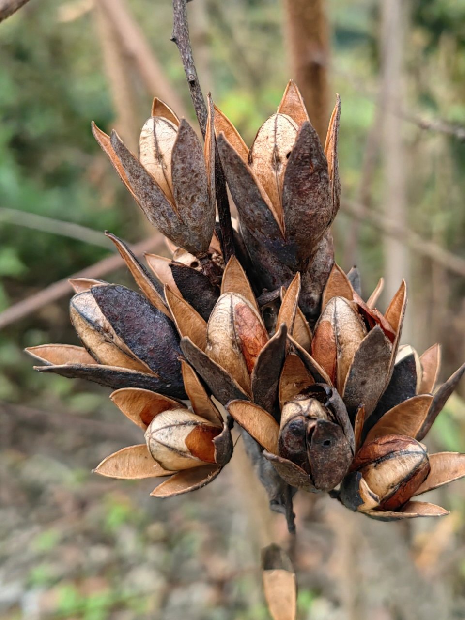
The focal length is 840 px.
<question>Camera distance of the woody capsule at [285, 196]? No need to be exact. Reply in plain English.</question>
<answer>Estimated at 13 cm.</answer>
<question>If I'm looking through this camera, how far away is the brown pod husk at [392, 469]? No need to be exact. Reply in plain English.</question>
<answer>About 14 cm from the camera.</answer>
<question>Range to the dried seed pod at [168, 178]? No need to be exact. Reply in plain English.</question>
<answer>14 cm, roughly.</answer>
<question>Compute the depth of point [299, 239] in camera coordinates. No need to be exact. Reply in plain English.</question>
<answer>About 14 cm.</answer>
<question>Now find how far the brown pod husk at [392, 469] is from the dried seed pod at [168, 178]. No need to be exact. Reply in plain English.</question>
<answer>Looks like 6 cm.</answer>
